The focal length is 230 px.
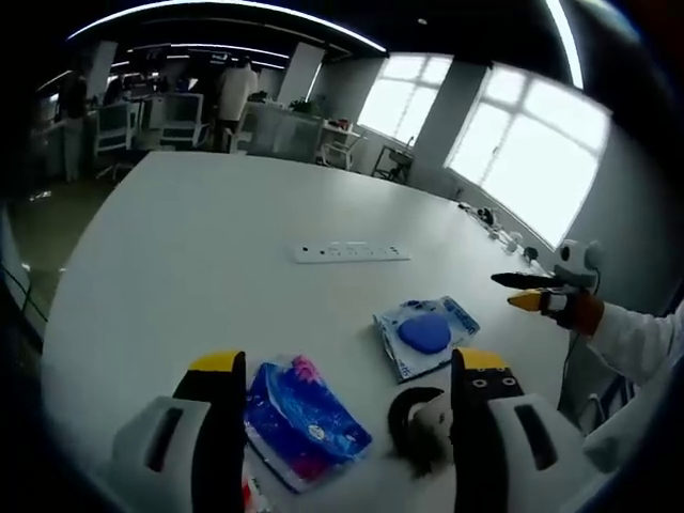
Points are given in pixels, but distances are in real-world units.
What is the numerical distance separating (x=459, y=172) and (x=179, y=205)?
9.399 ft

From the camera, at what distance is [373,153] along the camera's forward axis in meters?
3.662

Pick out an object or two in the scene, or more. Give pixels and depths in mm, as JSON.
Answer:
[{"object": "white power strip", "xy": [352, 252], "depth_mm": 467}, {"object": "big white table", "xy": [192, 246], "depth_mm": 309}]

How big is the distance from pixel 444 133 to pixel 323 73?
493.7 centimetres

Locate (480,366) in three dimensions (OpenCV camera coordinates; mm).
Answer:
(59, 50, 80)

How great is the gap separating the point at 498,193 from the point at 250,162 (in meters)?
2.450

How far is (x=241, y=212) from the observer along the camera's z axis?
437 millimetres

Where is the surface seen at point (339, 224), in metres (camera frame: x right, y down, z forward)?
(-0.024, -0.072, 0.544)

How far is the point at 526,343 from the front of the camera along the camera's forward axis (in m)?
0.429

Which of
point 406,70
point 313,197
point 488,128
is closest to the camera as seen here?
point 313,197

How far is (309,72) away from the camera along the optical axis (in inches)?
160.55

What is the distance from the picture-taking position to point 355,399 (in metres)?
0.224

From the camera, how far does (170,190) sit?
0.397m

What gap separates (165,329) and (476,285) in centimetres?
69.1

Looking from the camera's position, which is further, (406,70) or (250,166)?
(406,70)

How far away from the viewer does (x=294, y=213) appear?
511mm

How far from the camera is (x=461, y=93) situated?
2.148 m
